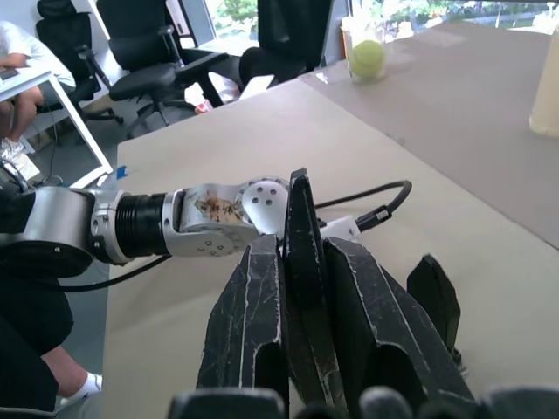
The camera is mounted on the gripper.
> farther from camera: the surface at (65, 359) than the surface at (14, 254)? Write 1 for yes and 0 for no.
1
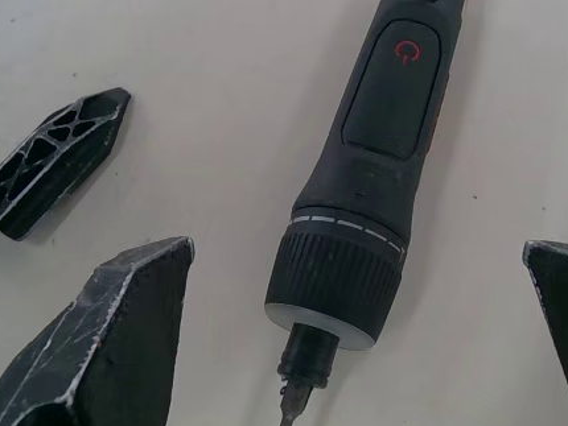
> farther from camera: the electric screwdriver @ (382, 160) than the surface at (132, 152)? Write 1 for yes and 0 for no.
0
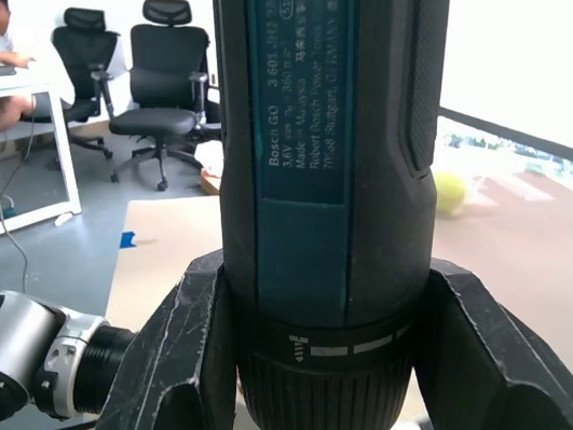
> farther from camera: the screwdriver @ (332, 175) than the surface at (43, 387)? Write 1 for yes and 0 for no.
0
